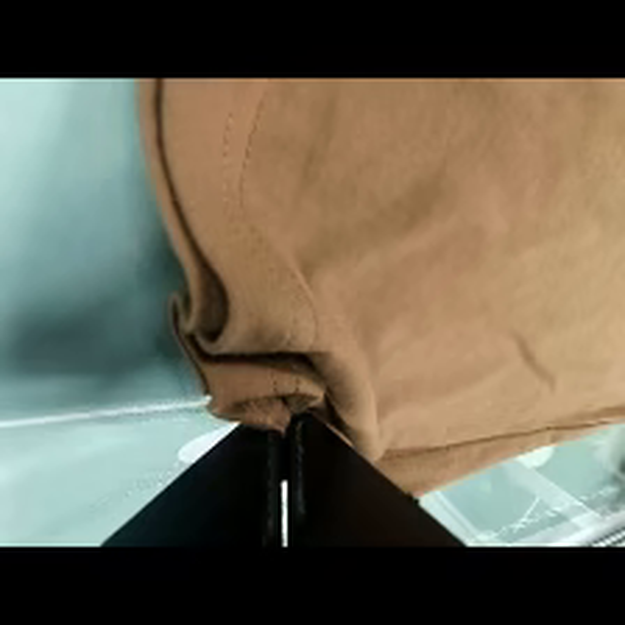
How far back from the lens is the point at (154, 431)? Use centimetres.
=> Around 15.4 centimetres.
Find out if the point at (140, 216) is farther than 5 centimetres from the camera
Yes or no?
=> Yes.
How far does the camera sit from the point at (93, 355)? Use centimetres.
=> Around 13.3 centimetres.
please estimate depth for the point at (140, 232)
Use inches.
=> Around 4.8 inches.
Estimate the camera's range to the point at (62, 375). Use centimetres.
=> Around 13.2 centimetres.
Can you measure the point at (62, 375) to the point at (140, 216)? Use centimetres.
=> Around 3.7 centimetres.
